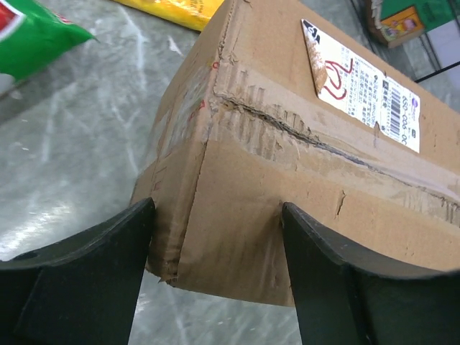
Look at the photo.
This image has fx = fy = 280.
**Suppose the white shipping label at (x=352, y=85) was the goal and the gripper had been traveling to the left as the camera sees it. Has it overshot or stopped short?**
overshot

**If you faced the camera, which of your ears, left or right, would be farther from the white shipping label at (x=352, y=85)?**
right

